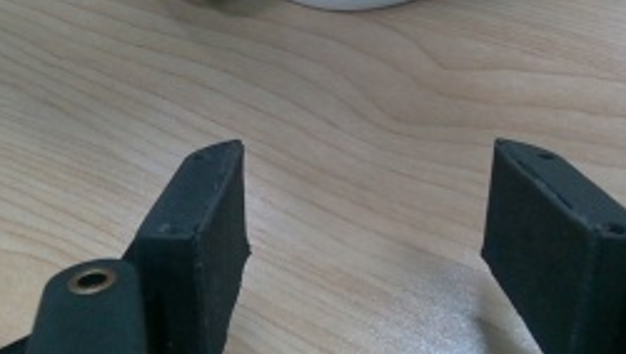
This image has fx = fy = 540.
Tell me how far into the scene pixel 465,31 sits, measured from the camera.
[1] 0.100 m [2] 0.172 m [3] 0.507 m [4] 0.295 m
[2] 0.172 m
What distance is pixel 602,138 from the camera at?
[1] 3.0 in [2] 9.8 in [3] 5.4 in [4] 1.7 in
[3] 5.4 in
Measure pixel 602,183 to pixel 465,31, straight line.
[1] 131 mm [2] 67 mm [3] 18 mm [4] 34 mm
[2] 67 mm
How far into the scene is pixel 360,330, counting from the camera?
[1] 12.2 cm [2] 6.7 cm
[1] 12.2 cm
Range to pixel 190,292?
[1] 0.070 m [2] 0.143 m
[1] 0.070 m
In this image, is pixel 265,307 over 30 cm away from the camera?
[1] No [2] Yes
[1] No
